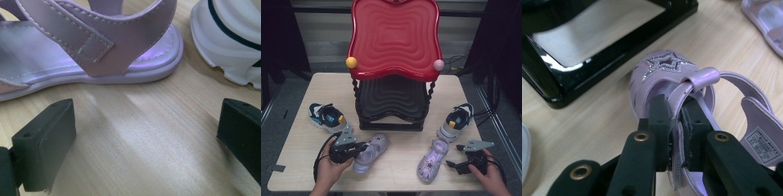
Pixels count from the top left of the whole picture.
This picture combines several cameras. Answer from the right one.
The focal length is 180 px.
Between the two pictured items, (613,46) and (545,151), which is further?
(613,46)

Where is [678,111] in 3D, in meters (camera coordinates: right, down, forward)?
(0.013, 0.007, 0.090)

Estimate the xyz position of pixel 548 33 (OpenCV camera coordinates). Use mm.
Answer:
(-146, -91, 250)

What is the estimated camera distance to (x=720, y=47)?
24.4cm

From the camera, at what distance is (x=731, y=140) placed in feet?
0.222

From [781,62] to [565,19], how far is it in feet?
0.836

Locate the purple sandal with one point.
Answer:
(673,77)

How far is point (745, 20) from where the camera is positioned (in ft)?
0.926

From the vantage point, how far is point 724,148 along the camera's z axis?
63mm

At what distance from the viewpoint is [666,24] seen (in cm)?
25.1

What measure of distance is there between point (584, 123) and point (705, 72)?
0.134 metres

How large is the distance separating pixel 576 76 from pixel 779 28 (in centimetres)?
26.5

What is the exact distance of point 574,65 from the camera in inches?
8.60

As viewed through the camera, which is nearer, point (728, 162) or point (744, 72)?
point (728, 162)

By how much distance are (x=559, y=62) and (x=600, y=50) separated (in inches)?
1.97

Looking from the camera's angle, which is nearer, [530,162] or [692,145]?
[692,145]

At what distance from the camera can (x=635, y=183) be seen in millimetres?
50

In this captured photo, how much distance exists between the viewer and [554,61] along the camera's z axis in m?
0.204
